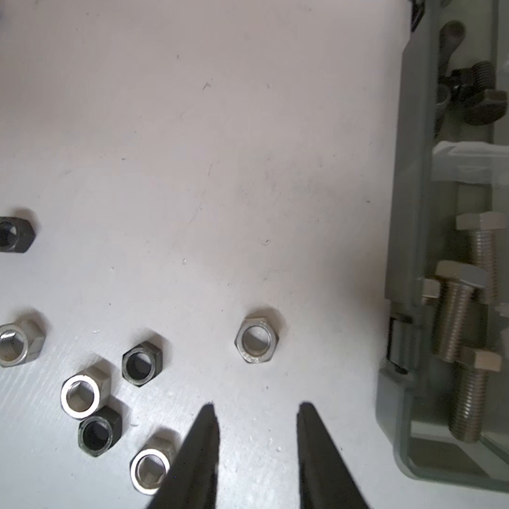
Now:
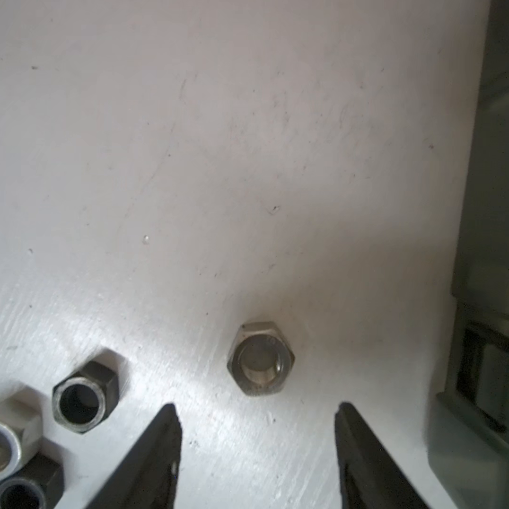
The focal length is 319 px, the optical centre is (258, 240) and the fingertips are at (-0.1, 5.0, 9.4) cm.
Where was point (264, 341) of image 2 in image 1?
[258, 330]
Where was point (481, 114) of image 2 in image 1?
[395, 181]
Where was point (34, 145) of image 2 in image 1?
[119, 203]
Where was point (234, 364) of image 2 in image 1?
[239, 345]
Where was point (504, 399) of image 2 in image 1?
[402, 352]
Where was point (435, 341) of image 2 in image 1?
[379, 332]
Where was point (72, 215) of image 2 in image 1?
[139, 246]
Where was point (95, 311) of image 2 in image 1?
[150, 308]
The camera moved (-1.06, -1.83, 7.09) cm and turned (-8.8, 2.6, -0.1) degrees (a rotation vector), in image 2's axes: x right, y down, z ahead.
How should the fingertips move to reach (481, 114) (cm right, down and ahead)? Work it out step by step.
Match in image 1: (395, 181)
Lens distortion: small
Without the rotation = (395, 181) rotated by (8.8, -2.6, 0.1) degrees = (384, 130)
Parallax in x = 384 - 481 = -97 px
Pixels from centre = 384 - 258 = 126 px
Depth = (focal length * move right - pixels from centre * move ahead) / parallax = (319 * (-1.06) - 126 * 7.09) / (-97) = (-338.14 - 893.34) / (-97) = -1231.48 / (-97) = 12.7 cm
Right of the camera ≈ 8.9 cm
Down from the camera ≈ -4.7 cm
Offset = (right, down, depth) - fingertips = (8.9, -4.7, 12.7) - (-0.1, 5.0, 9.4) = (9.0, -9.7, 3.3) cm
Between the fingers? no
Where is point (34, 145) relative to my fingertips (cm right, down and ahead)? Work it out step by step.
Match in image 1: (119, 203)
Lens distortion: small
Without the rotation = (119, 203) rotated by (8.8, -2.6, 0.1) degrees = (97, 150)
Parallax in x = 97 - 34 = 63 px
Pixels from centre = 97 - 258 = -161 px
Depth = (focal length * move right - pixels from centre * move ahead) / parallax = (319 * (-1.06) - (-161) * 7.09) / 63 = (-338.14 - (-1141.49)) / 63 = 803.35 / 63 = 12.8 cm
Right of the camera ≈ -9.1 cm
Down from the camera ≈ -3.6 cm
Offset = (right, down, depth) - fingertips = (-9.1, -3.6, 12.8) - (-0.1, 5.0, 9.4) = (-9.0, -8.6, 3.4) cm
Between the fingers? no
